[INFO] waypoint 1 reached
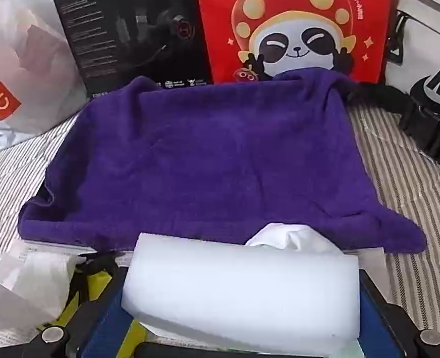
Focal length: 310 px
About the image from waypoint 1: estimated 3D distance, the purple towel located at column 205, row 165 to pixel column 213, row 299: 239 mm
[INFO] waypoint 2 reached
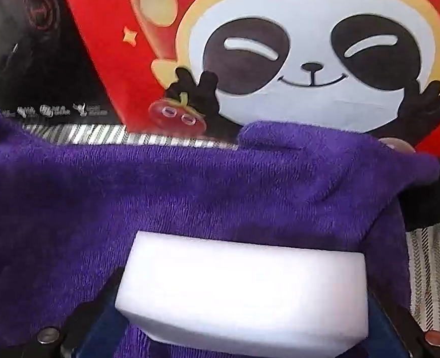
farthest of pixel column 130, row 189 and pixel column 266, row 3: Pixel column 130, row 189
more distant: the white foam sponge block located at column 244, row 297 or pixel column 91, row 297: Pixel column 91, row 297
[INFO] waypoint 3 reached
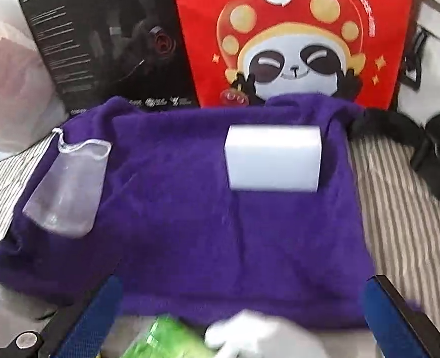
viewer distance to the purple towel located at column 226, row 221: 266 mm
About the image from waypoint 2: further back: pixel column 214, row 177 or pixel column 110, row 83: Pixel column 110, row 83
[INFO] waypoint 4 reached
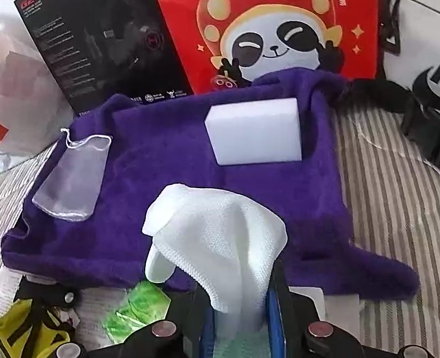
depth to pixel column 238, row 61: 328 mm
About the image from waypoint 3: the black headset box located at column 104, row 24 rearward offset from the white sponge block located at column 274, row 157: 51 mm
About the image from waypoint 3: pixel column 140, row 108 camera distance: 396 mm
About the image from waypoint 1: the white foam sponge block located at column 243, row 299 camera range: 91 mm
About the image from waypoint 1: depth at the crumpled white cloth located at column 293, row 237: 189 mm
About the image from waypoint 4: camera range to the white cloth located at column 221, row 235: 96 mm
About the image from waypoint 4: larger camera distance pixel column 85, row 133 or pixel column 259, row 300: Pixel column 85, row 133
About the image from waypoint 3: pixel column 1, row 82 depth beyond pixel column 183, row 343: 139 mm
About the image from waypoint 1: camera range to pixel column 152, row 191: 313 mm
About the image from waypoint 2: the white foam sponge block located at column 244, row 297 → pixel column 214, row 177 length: 66 mm
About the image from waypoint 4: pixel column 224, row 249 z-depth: 96 mm
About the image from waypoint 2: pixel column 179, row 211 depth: 153 mm
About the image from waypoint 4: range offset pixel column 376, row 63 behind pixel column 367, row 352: 225 mm
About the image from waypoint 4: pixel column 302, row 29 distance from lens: 283 mm
